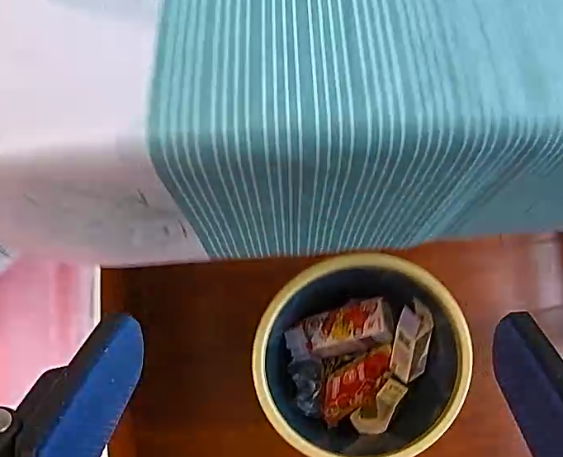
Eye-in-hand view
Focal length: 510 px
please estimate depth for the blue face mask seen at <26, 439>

I can't see the blue face mask here.

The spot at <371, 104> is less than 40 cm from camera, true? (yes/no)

Yes

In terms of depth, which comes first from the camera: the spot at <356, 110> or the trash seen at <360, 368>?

The spot at <356, 110>

